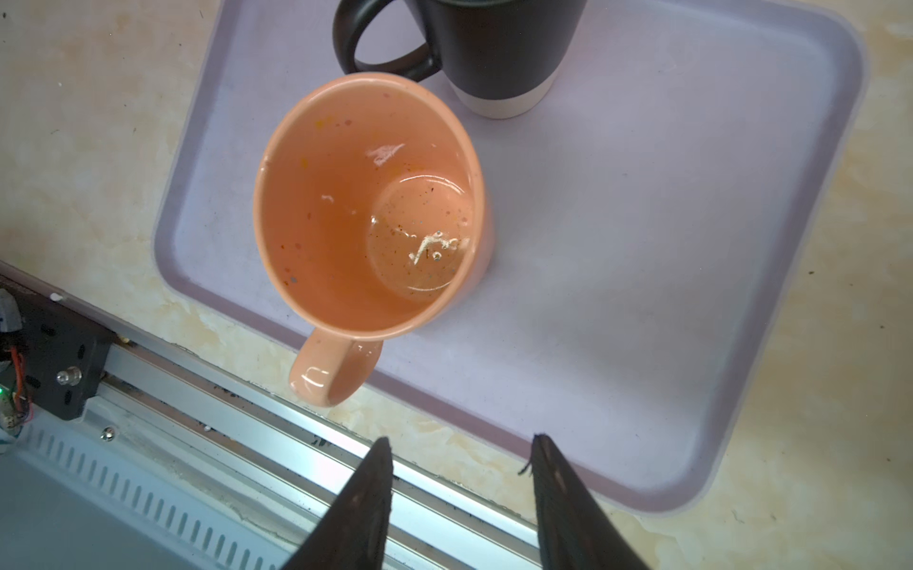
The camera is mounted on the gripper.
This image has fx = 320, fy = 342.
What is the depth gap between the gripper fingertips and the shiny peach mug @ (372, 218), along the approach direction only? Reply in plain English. Projected onto the approach axis, the distance from the fingertips to the shiny peach mug @ (372, 218) comes to 13.7 centimetres.
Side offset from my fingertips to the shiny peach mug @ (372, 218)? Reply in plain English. To line the gripper up with the shiny peach mug @ (372, 218), it needs to move 5.4 centimetres to the left.
